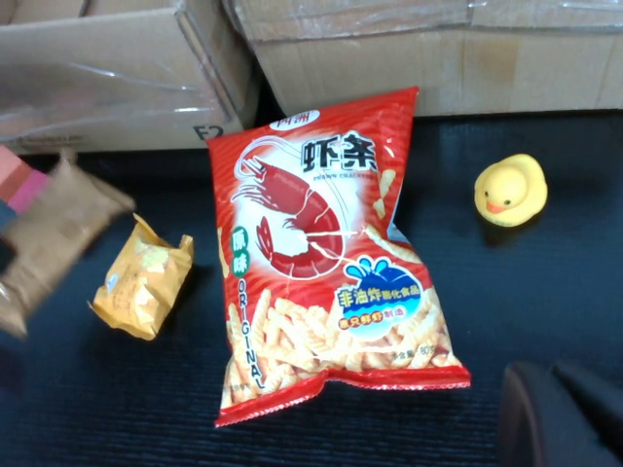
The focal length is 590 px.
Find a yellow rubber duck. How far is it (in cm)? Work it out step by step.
Pixel: (511, 187)
Endpoints: (477, 208), (543, 177)
Size in the image = sqrt((543 - 477)^2 + (208 - 177)^2) = 73 px
True size: about 4.9 cm
Depth = focal length * true size / size in the image = 590 * 4.9 / 73 = 39.6 cm
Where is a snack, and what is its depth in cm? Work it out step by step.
Pixel: (137, 296)
Endpoints: (120, 328), (163, 240)
Size in the image = sqrt((163 - 120)^2 + (328 - 240)^2) = 98 px
True size: about 7.2 cm
Depth = focal length * true size / size in the image = 590 * 7.2 / 98 = 43.3 cm
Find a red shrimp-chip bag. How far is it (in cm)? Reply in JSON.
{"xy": [332, 301], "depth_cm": 35.5}
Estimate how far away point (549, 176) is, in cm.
43.5
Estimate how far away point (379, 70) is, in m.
0.437
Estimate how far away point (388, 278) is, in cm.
35.9
